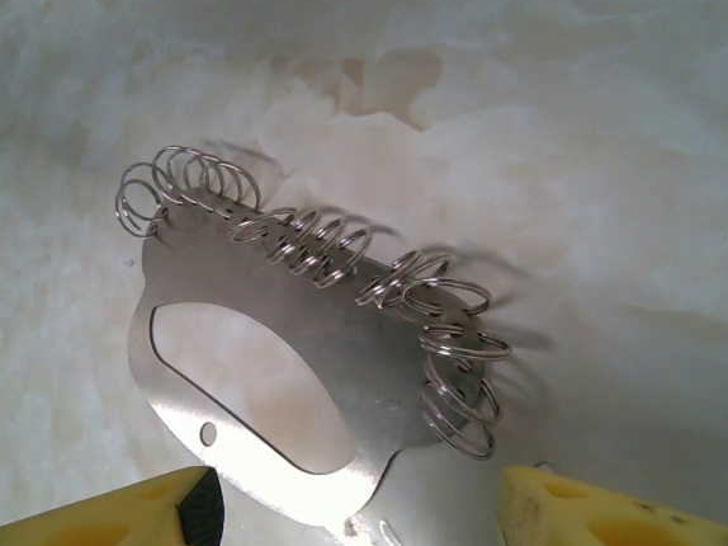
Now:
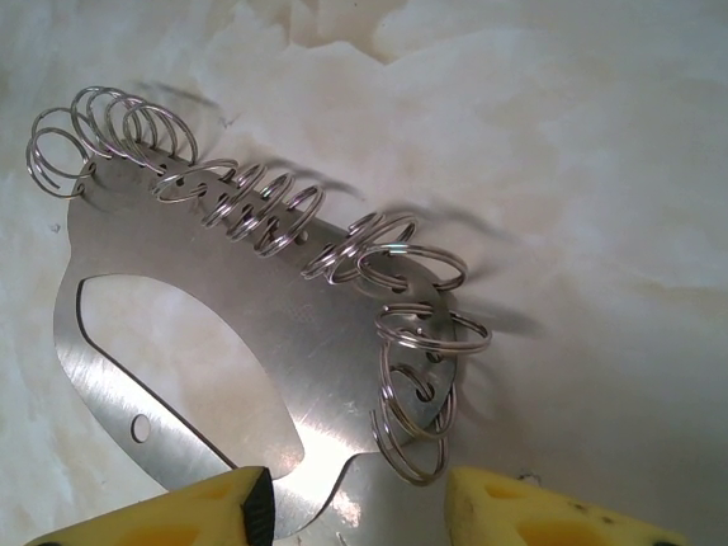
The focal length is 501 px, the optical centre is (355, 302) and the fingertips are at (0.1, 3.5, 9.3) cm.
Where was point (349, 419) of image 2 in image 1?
[394, 420]
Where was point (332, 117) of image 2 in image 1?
[377, 173]
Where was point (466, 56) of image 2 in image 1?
[487, 127]
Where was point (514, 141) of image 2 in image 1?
[527, 195]
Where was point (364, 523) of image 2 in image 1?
[410, 508]
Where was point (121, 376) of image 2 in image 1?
[190, 389]
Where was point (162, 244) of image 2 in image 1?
[229, 277]
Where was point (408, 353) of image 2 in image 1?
[444, 365]
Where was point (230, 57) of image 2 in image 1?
[287, 122]
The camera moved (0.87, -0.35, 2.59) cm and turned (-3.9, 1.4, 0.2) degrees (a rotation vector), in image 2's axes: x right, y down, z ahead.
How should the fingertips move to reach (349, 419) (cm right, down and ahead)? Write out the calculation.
Match in image 1: (394, 420)
Lens distortion: small
Corrected for the turn = (394, 420) rotated by (3.9, -1.4, -0.2) degrees = (382, 384)
Parallax in y = 384 - 419 = -35 px
Pixels from centre = 384 - 302 = 82 px
Depth = (focal length × move down - pixels from centre × move ahead) / parallax = (501 × (-0.35) - 82 × 2.59) / (-35) = (-175.35 - 212.38) / (-35) = -387.73 / (-35) = 11.1 cm
Right of the camera = (x - centre x) × depth / focal length = (349 - 355) × 11.1 / 501 = -0.1 cm
Down from the camera = (y - centre y) × depth / focal length = (419 - 302) × 11.1 / 501 = 2.6 cm
Offset = (right, down, depth) - fingertips = (-0.1, 2.6, 11.1) - (0.1, 3.5, 9.3) = (-0.2, -0.9, 1.8) cm
If I closed now, would that point be between the fingertips? no
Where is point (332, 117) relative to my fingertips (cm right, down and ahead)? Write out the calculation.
Match in image 1: (377, 173)
Lens distortion: small
Corrected for the turn = (377, 173) rotated by (3.9, -1.4, -0.2) degrees = (365, 136)
Parallax in x = 365 - 332 = 33 px
Pixels from centre = 365 - 355 = 10 px
Depth = (focal length × move right - pixels from centre × move ahead) / parallax = (501 × 0.87 - 10 × 2.59) / 33 = (435.87 - 25.9) / 33 = 409.97 / 33 = 12.4 cm
Right of the camera = (x - centre x) × depth / focal length = (332 - 355) × 12.4 / 501 = -0.6 cm
Down from the camera = (y - centre y) × depth / focal length = (117 - 302) × 12.4 / 501 = -4.6 cm
Offset = (right, down, depth) - fingertips = (-0.6, -4.6, 12.4) - (0.1, 3.5, 9.3) = (-0.7, -8.1, 3.1) cm
If I closed now, would that point be between the fingertips? no
